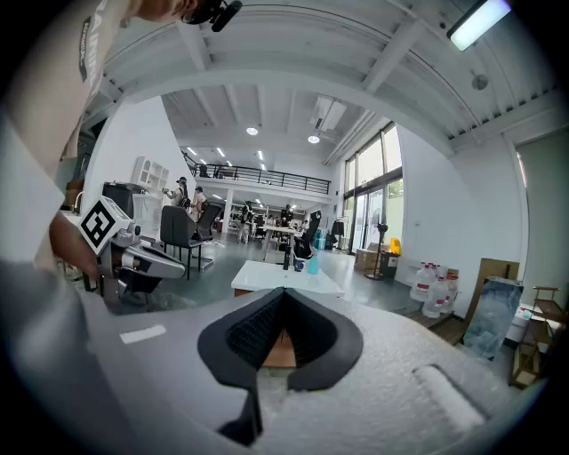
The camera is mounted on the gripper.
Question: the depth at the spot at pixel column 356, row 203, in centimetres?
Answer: approximately 482.2 centimetres

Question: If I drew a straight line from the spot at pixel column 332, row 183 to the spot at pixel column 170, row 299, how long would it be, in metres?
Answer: approximately 7.224 metres

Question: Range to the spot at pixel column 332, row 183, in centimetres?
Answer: approximately 658.4 centimetres

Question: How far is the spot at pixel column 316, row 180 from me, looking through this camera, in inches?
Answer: approximately 267.1 inches

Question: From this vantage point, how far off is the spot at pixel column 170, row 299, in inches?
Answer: approximately 34.0 inches

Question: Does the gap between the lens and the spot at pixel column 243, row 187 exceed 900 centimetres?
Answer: no

